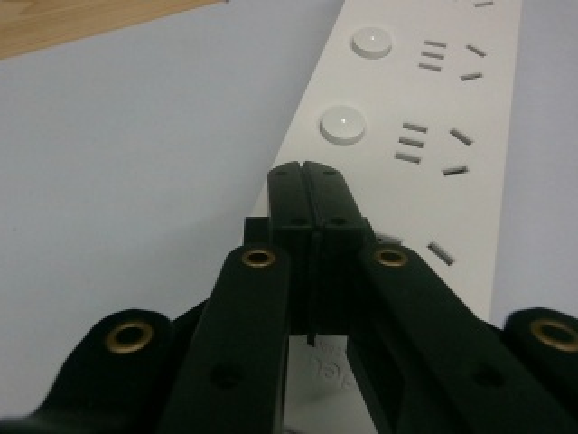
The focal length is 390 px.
Query: farther from camera: the surface at 506,339 than the surface at 20,252?
Result: nope
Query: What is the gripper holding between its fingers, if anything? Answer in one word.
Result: Nothing
Query: distance camera the power strip @ 436,136
Reply in plain English.
Result: The camera sees the power strip @ 436,136 at a depth of 12.8 centimetres.
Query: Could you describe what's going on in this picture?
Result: A black gripper with brass-coloured rings at its joints reaches in from the bottom, its fingers closed together. Beyond and beneath it, a white power strip with round buttons and groups of slots lies on a pale surface. A bit of light wood shows in the top left corner.
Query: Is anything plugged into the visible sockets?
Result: No, the visible sockets are empty.
Query: the depth at the surface at 192,140? Reply in plain English.
Result: In camera coordinates, the surface at 192,140 has a depth of 17.0 centimetres.
Query: Estimate the true distance between the surface at 512,194 and the power strip @ 436,136. Reply in plain English.
Result: The straight-line distance between the surface at 512,194 and the power strip @ 436,136 is 4.9 centimetres.
